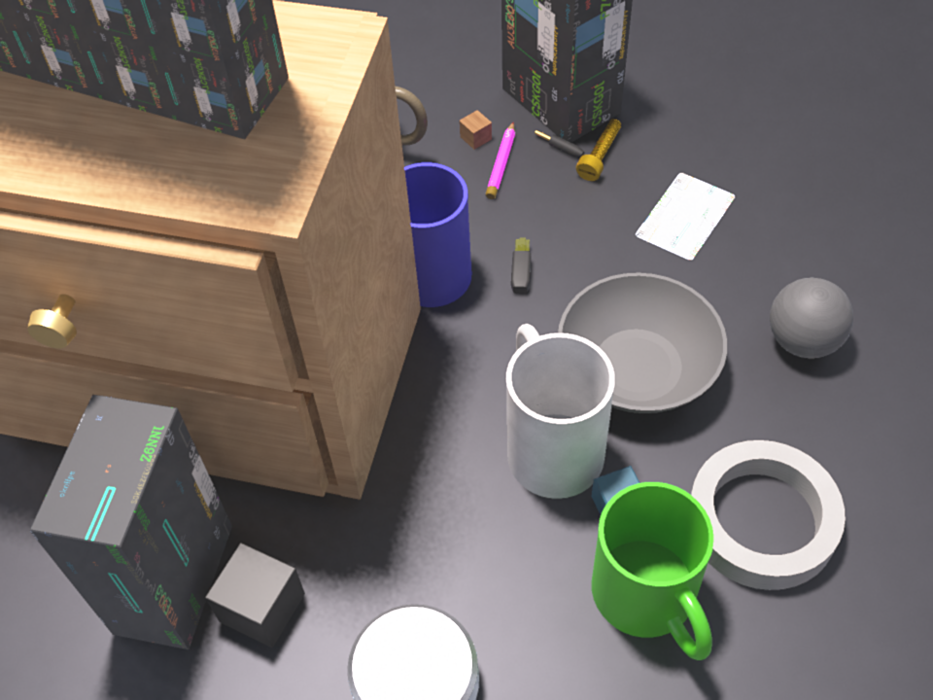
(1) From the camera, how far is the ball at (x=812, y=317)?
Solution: Approx. 0.856 metres.
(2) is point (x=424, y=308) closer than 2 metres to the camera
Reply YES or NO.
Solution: YES.
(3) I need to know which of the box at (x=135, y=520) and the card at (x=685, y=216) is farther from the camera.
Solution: The card.
